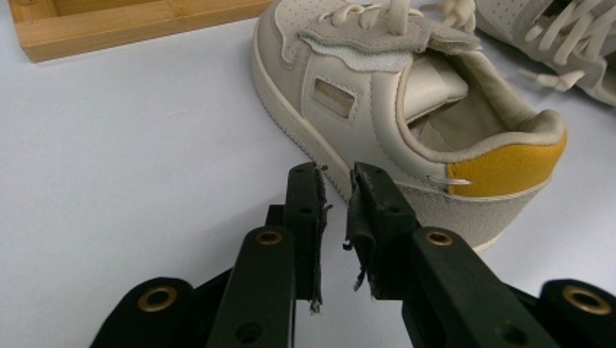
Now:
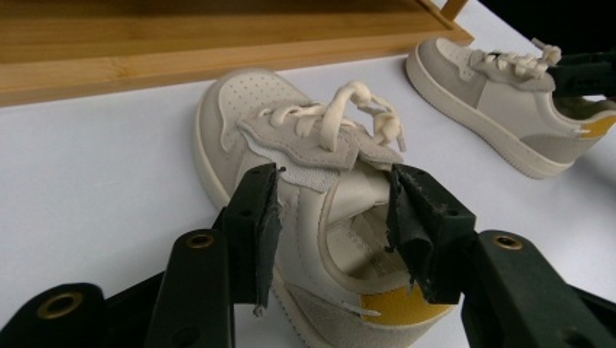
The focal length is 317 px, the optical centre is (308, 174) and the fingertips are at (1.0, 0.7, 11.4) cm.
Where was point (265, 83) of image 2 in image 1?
[318, 0]
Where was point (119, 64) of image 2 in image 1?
[175, 5]
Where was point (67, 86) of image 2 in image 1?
[132, 28]
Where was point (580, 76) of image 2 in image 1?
out of view
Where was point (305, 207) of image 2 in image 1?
[379, 90]
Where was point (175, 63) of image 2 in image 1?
[225, 0]
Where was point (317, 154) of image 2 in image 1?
[386, 39]
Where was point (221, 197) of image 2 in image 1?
[286, 112]
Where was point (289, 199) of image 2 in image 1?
[361, 88]
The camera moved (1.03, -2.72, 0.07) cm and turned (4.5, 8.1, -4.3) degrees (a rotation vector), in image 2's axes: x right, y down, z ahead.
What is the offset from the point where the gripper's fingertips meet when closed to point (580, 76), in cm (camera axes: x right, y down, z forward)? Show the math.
Same point in image 1: out of view, so can't triangulate
Depth by eye ≈ 23.5 cm
Right of the camera ≈ 20.4 cm
Down from the camera ≈ -7.4 cm
From the fingertips = (right, down, depth) - fingertips = (20.4, -7.4, 23.5) - (1.0, 0.7, 11.4) = (19.4, -8.1, 12.1) cm
Between the fingers? no
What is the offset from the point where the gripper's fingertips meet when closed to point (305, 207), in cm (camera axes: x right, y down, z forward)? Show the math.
Same point in image 1: (379, 90)
Lens distortion: small
Corrected for the turn = (379, 90) rotated by (-4.5, -8.1, 4.3) degrees = (337, 121)
Disparity in y = 121 - 207 = -86 px
Pixels from centre = 121 - 174 = -53 px
Depth = (focal length * move down - pixels from centre * move ahead) / disparity = (317 * (-2.72) - (-53) * 0.07) / (-86) = (-862.24 - (-3.71)) / (-86) = -858.53 / (-86) = 10.0 cm
Right of the camera = (x - centre x) * depth / focal length = (305 - 308) * 10.0 / 317 = -0.1 cm
Down from the camera = (y - centre y) * depth / focal length = (207 - 174) * 10.0 / 317 = 1.0 cm
From the fingertips = (right, down, depth) - fingertips = (-0.1, 1.0, 10.0) - (1.0, 0.7, 11.4) = (-1.1, 0.3, -1.4) cm
Between the fingers? yes
